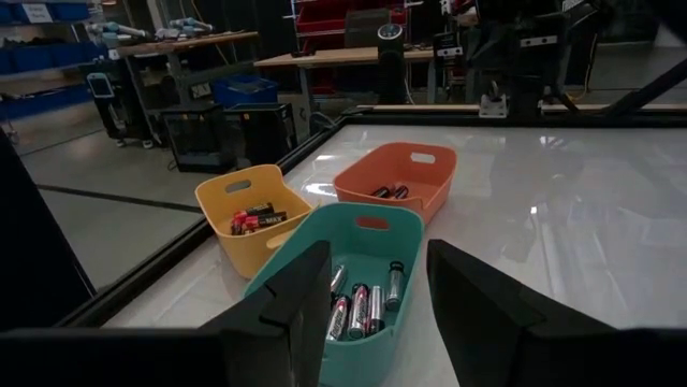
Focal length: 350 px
How far from the camera would you say the yellow bin at pixel column 249, row 255 is (feet)? No need to be exact. Answer: 1 foot
What distance is there between the spot at pixel column 180, row 188 and the green bin at pixel column 370, row 216 (feet)? No need to be exact. Answer: 9 feet
Find the distance between the yellow bin at pixel column 249, row 255 and the spot at pixel column 45, row 101. [feet] No need to be exact. Answer: 16 feet
What's the distance to the green bin at pixel column 370, row 216 from the camera position (feet)? No need to be exact. Answer: 1 foot
How far off is the spot at pixel column 75, row 211 from whoever took this picture (feet)? No need to be exact. Answer: 8 feet
